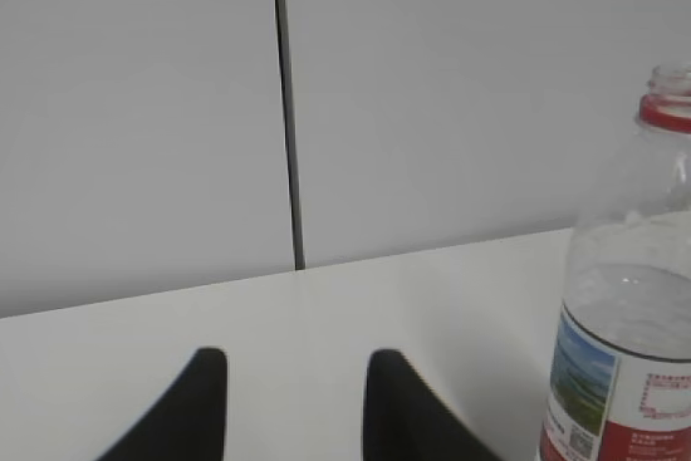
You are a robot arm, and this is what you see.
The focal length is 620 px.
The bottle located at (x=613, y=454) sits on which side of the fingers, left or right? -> Right.
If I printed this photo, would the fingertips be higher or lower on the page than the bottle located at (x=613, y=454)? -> Higher.
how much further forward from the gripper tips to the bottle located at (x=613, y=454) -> Roughly 99 mm.
